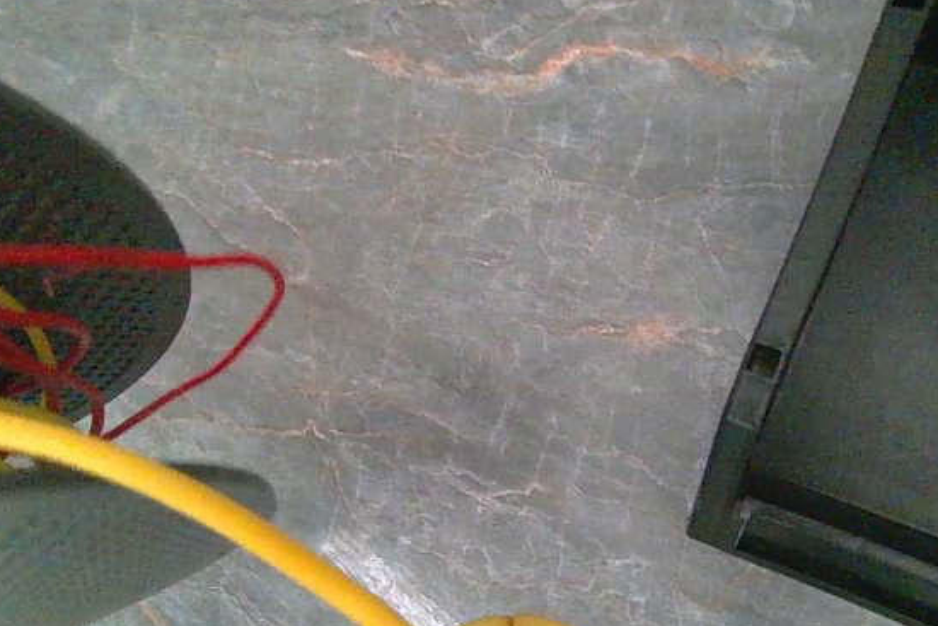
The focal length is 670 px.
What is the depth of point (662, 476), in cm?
24.3
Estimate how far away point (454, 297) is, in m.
0.273
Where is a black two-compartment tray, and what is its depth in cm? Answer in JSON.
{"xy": [879, 469], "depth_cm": 21.7}
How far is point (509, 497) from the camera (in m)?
0.263
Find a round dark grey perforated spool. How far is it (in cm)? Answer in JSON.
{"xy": [41, 185], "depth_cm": 11.4}
